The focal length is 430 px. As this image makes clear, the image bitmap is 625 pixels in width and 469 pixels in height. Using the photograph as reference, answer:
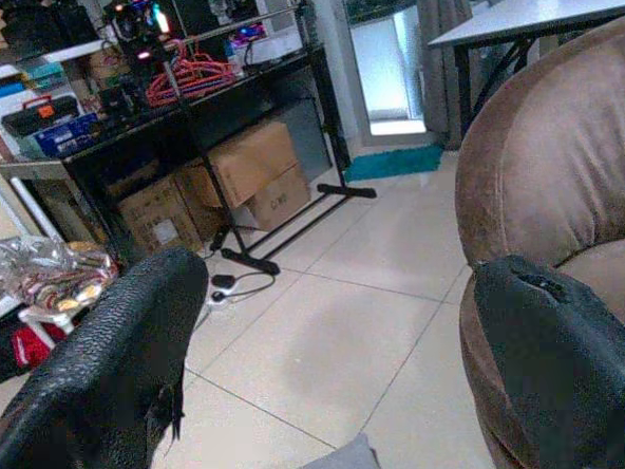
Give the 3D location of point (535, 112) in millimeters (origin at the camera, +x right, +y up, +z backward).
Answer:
(383, 209, -742)

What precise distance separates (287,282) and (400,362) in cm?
59.6

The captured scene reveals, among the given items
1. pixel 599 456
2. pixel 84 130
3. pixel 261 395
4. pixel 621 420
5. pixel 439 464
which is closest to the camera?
pixel 599 456

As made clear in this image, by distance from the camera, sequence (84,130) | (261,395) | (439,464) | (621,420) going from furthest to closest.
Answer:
(84,130), (261,395), (439,464), (621,420)

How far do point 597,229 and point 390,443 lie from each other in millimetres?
635

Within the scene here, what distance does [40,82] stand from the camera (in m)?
1.714

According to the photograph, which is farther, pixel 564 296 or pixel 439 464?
pixel 439 464

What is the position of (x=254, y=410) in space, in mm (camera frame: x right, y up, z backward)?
(-157, -483, -1178)

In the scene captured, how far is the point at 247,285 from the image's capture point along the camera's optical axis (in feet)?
5.604

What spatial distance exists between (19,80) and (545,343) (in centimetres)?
212.7

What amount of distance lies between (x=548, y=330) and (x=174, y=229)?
200.4cm

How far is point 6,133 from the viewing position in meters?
1.678

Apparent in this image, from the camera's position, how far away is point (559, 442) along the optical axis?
0.235 feet

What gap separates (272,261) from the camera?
1.734 metres

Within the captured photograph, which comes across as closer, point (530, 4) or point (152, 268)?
point (152, 268)

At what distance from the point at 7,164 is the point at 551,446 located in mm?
1991

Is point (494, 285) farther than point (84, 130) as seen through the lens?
No

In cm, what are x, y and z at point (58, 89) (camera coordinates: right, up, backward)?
(-104.3, 59.7, -176.2)

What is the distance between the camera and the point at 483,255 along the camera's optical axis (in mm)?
761

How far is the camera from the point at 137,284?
75 mm

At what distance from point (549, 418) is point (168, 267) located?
2.95 inches

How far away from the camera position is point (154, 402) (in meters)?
0.070

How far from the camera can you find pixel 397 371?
116.7 cm
